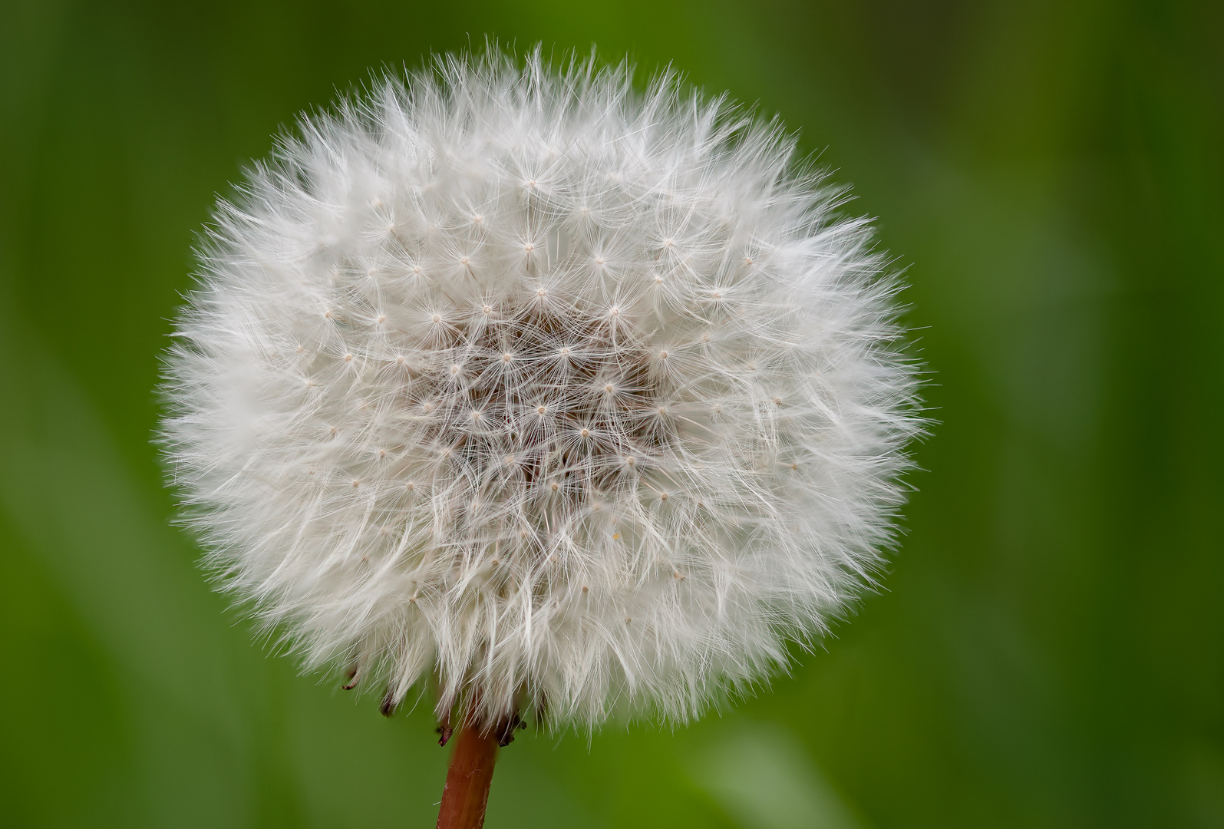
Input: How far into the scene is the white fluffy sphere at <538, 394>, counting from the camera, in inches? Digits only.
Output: 2.6
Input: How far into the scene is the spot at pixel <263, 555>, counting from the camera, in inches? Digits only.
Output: 2.7
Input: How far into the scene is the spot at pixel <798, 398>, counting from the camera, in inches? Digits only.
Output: 2.8
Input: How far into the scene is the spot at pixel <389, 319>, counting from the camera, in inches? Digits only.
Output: 2.7
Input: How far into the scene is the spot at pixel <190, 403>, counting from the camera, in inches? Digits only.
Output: 3.0
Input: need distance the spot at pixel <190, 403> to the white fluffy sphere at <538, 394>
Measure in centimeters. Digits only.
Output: 2.5
